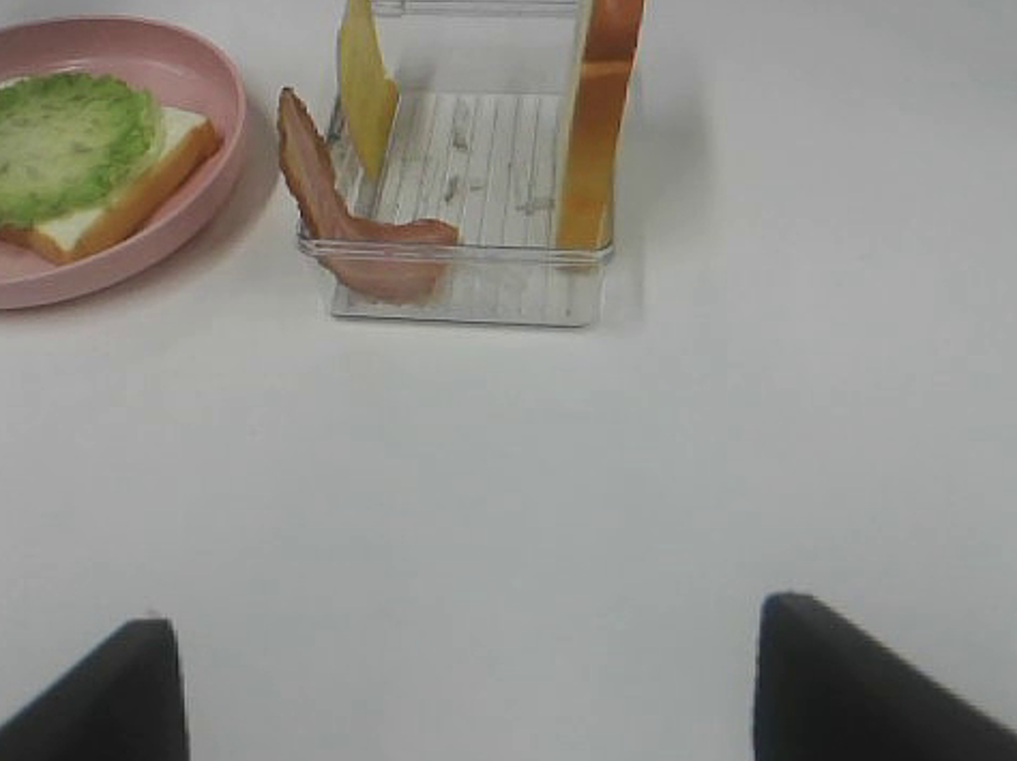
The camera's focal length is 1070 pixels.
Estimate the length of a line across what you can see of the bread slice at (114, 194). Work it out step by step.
Real size ≈ 10.8 cm
Edge pixels: (39, 252), (210, 122)
Size in pixels = √((210 − 39)² + (252 − 122)²) = 215 px
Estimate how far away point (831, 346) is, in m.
0.457
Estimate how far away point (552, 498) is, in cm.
41.5
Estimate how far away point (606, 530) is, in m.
0.404
